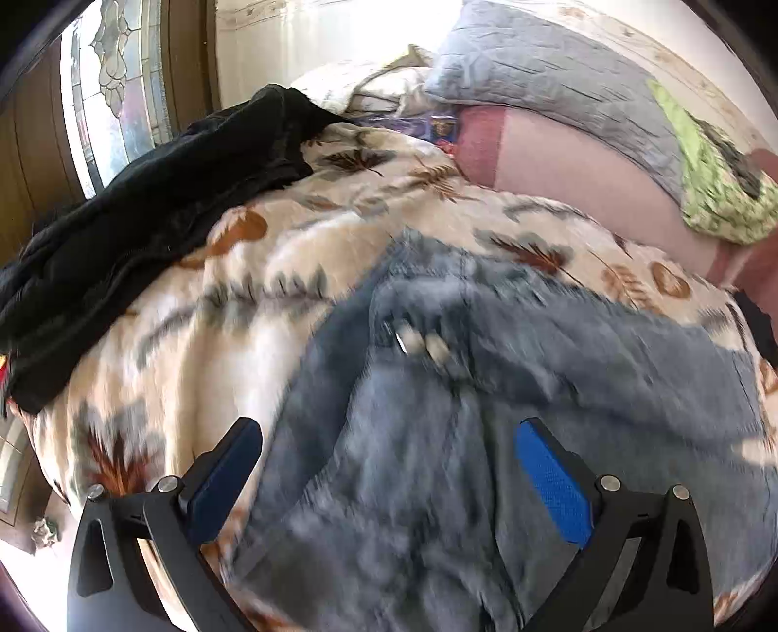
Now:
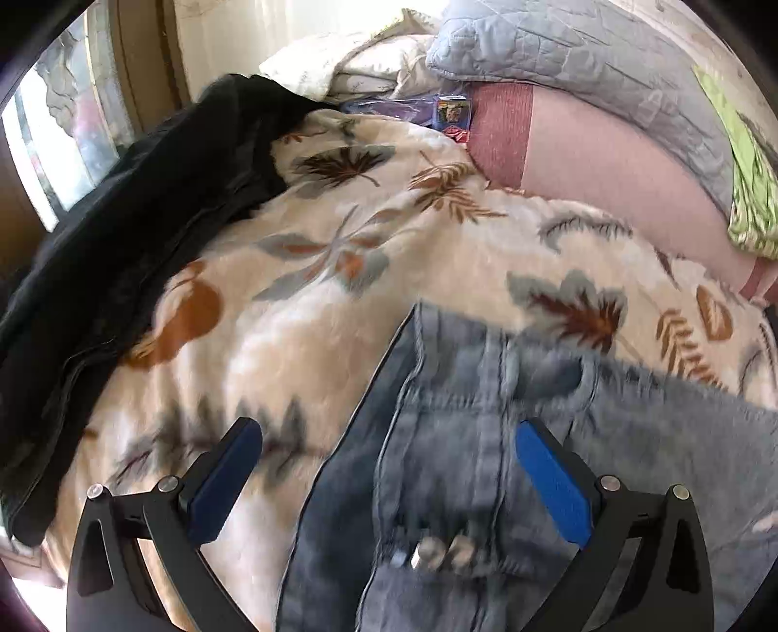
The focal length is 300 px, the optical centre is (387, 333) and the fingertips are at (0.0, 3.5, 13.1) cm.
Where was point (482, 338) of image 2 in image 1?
[450, 250]
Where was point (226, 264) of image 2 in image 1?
[271, 206]
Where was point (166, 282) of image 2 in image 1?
[222, 212]
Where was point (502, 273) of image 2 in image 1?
[469, 227]
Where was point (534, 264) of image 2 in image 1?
[496, 225]
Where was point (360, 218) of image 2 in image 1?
[368, 191]
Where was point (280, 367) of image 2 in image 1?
[312, 249]
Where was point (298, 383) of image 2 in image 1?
[324, 258]
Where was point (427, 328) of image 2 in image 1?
[412, 239]
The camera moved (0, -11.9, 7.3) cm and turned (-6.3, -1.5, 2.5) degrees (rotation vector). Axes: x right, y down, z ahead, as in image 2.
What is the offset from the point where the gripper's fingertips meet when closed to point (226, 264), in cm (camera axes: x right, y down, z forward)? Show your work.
Same point in image 1: (271, 206)
Lens distortion: too large to triangulate
Depth by eye ≈ 22.3 cm
Right of the camera ≈ -13.6 cm
Down from the camera ≈ -5.9 cm
From the fingertips = (right, down, depth) - fingertips = (-13.6, -5.9, 22.3) - (0.0, 3.5, 13.1) = (-13.6, -9.4, 9.2) cm
If I closed now, would that point be between the fingertips? no
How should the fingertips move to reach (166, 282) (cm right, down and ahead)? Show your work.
Same point in image 1: (222, 212)
Lens distortion: too large to triangulate
Depth by eye ≈ 21.0 cm
Right of the camera ≈ -19.7 cm
Down from the camera ≈ -4.6 cm
From the fingertips = (right, down, depth) - fingertips = (-19.7, -4.6, 21.0) - (0.0, 3.5, 13.1) = (-19.7, -8.1, 7.9) cm
If I closed now, would that point be between the fingertips? no
